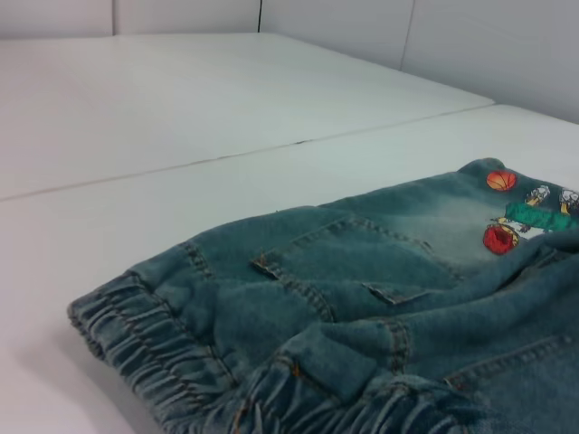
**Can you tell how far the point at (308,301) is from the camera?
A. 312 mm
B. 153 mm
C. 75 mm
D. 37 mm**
A. 312 mm

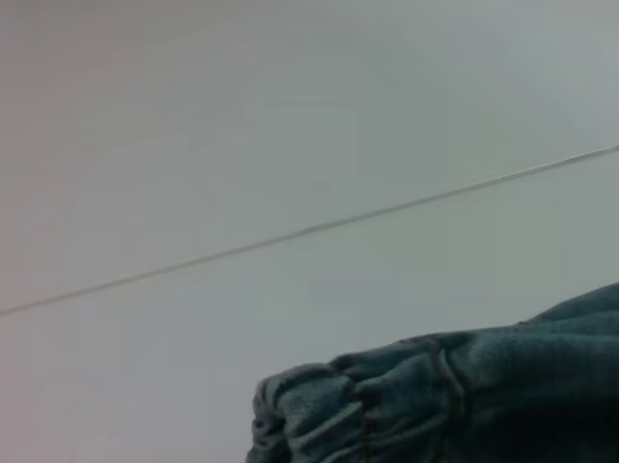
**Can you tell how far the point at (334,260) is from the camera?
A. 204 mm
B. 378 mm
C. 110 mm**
B. 378 mm

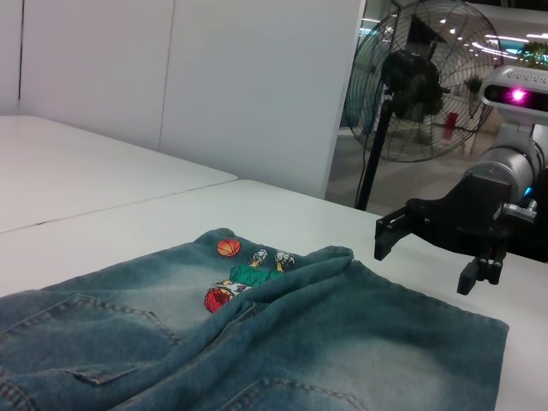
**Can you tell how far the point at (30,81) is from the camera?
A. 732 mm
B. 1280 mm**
B. 1280 mm

